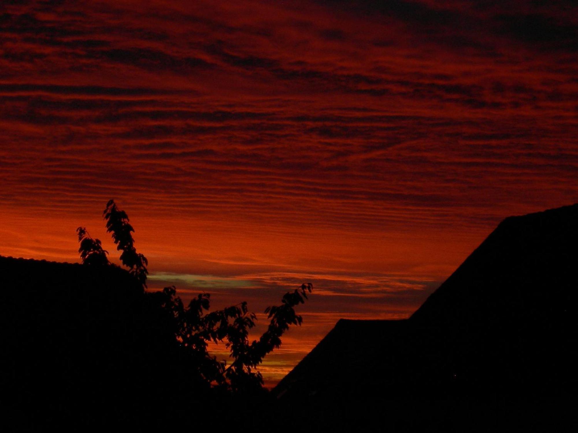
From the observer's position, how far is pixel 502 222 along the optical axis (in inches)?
700

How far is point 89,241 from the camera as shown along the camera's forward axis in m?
16.9

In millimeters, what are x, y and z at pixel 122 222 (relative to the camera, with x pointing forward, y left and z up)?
(17156, 3717, -146)

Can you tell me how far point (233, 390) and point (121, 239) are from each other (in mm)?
4162

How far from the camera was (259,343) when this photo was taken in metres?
16.8

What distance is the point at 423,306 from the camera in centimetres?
1777

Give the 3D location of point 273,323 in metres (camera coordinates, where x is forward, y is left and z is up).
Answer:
(17.00, 0.34, -2.38)

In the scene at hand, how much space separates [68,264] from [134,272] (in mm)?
1638

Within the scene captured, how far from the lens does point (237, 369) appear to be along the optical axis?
54.5 feet

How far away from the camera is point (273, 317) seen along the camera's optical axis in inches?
672

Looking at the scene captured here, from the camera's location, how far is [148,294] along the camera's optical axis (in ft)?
56.5

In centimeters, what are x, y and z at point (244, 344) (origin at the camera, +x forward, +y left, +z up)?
(1697, 98, -284)

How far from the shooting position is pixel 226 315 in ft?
55.9

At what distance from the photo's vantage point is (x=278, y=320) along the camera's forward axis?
667 inches
